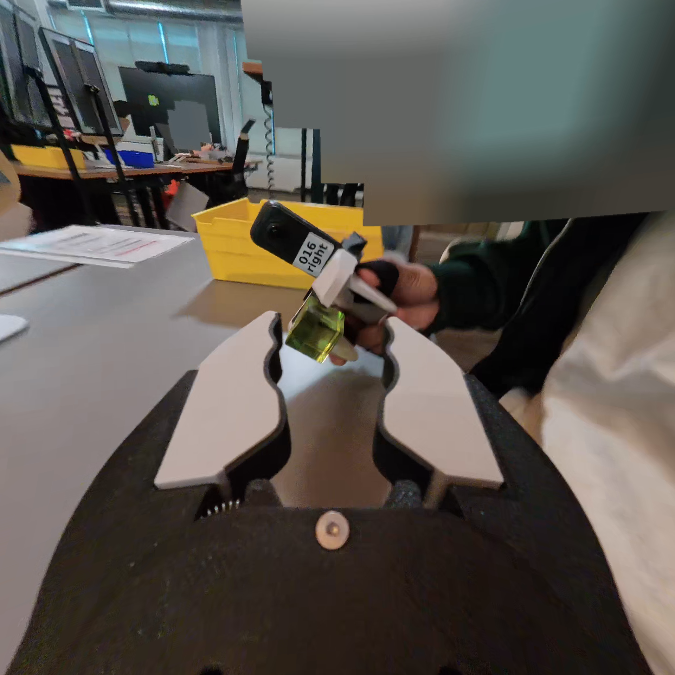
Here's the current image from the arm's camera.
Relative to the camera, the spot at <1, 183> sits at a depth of 11 inches.
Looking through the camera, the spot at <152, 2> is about 184 inches away.
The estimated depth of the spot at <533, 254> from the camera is 13 inches.
